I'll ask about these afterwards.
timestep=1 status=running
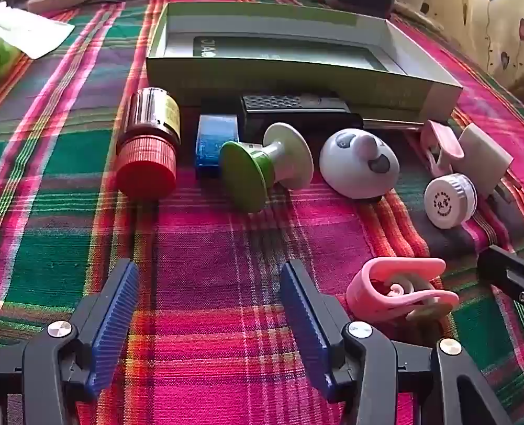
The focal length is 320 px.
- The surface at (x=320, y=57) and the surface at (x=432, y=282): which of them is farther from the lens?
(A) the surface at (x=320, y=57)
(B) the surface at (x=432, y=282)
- (A)
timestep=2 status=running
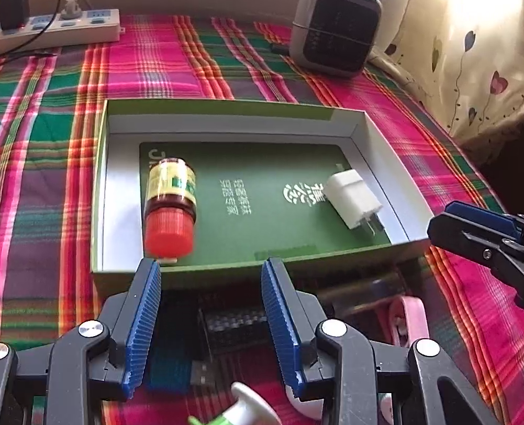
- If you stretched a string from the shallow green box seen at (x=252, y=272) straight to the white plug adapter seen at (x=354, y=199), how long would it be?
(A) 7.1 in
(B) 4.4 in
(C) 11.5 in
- (B)
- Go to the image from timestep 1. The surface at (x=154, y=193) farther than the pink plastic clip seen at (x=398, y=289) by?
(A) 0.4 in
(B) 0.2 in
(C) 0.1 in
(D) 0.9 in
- (D)
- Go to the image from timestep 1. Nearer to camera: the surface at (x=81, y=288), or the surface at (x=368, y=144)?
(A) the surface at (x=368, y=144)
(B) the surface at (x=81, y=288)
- (B)
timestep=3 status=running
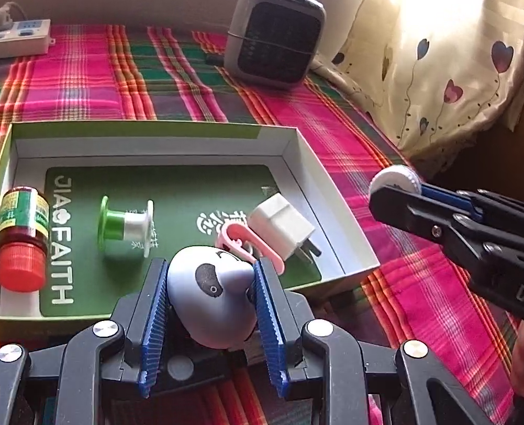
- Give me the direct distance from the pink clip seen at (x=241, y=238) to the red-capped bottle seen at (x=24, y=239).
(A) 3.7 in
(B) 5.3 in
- (B)
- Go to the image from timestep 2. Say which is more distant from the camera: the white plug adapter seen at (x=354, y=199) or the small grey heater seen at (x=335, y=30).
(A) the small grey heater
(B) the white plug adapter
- (A)
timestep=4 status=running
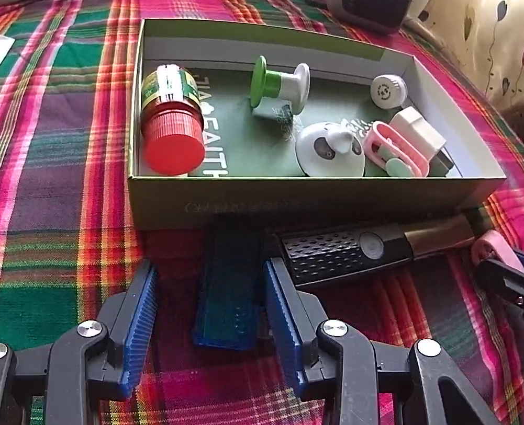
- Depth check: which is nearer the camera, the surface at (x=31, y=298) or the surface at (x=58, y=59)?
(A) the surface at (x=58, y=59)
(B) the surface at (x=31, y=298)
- (B)
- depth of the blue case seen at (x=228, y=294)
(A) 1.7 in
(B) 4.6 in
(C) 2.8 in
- (B)
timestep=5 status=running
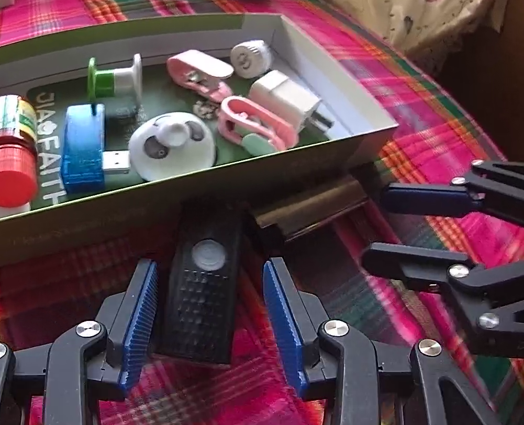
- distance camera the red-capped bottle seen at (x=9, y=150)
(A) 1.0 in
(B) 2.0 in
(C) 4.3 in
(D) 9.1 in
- (C)
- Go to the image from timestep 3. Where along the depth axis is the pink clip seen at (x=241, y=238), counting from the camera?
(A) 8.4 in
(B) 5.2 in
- (A)
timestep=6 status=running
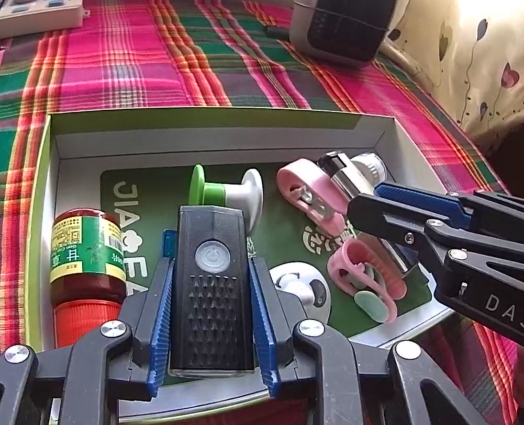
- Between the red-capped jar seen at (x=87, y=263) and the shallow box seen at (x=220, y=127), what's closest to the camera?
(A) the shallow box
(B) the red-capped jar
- (B)
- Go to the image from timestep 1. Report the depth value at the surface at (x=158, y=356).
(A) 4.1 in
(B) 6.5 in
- (A)
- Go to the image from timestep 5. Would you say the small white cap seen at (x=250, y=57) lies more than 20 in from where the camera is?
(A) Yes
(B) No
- (B)
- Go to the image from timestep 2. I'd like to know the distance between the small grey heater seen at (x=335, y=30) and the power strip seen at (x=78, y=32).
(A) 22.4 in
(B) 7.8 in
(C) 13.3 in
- (C)
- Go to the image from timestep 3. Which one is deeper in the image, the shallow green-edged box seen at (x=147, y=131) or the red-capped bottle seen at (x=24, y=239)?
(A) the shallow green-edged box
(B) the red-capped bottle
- (A)
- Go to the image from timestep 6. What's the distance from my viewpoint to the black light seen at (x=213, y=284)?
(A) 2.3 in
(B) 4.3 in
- (B)
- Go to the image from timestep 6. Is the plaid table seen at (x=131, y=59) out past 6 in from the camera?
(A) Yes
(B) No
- (A)
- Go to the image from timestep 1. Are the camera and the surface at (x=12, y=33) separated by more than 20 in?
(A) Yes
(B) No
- (B)
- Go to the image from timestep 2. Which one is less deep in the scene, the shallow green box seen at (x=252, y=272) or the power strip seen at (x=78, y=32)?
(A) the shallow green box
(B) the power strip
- (A)
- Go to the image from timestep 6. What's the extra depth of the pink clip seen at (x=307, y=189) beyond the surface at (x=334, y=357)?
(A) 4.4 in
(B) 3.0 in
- (A)
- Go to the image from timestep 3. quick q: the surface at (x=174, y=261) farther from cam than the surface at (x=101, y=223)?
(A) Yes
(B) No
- (B)
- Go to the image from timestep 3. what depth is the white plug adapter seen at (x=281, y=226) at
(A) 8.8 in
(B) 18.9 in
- (A)
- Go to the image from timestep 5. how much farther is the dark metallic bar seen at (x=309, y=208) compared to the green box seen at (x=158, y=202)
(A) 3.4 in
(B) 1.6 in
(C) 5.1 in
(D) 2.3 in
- (B)
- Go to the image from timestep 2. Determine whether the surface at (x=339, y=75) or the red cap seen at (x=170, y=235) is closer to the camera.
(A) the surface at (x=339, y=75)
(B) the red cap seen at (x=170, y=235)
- (B)
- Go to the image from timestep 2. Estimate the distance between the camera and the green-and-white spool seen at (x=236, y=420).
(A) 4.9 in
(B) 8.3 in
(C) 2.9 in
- (A)
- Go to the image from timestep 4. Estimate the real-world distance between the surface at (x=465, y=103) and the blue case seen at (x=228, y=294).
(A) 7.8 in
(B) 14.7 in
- (B)
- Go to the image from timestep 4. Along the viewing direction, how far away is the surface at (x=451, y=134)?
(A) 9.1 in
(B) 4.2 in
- (A)
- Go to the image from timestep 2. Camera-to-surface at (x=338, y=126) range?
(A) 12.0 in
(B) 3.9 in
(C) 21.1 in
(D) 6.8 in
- (A)
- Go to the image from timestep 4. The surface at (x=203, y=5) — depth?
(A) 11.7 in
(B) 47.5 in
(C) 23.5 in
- (A)
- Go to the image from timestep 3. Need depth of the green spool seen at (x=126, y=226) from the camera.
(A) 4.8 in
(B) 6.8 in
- (B)
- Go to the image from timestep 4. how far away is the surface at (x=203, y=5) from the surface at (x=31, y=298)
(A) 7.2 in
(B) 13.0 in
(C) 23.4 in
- (B)
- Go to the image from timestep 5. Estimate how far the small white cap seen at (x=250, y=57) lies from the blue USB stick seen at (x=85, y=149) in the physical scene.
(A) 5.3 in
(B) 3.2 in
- (A)
